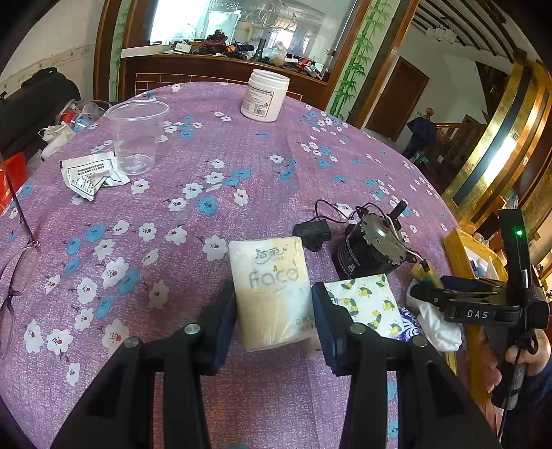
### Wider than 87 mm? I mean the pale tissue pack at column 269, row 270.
no

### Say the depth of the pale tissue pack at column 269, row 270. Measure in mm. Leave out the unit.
120

